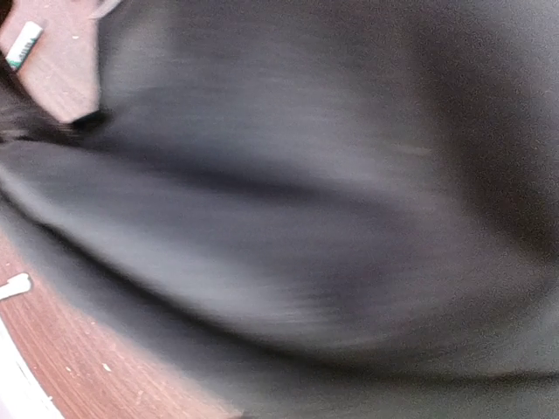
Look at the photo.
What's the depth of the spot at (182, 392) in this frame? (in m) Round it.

0.16 m

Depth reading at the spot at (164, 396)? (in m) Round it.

0.16 m

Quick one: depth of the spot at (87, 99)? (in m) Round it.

0.18 m

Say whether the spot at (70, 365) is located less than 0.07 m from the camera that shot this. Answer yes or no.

No

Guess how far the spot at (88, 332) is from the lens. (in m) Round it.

0.17 m

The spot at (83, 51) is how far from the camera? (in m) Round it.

0.19 m

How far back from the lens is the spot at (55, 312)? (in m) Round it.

0.18 m

